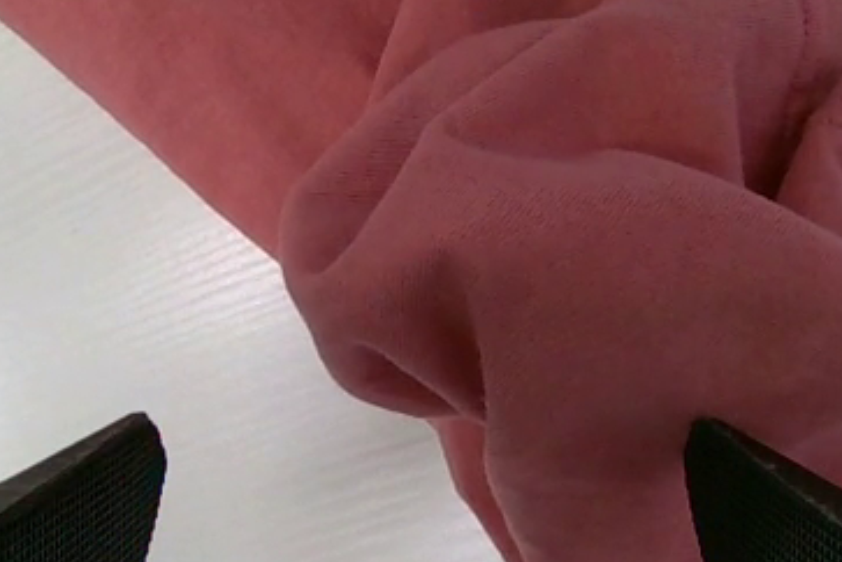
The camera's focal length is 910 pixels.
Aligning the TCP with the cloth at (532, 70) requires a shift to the right.
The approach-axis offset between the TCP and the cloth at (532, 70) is 1.6 inches.
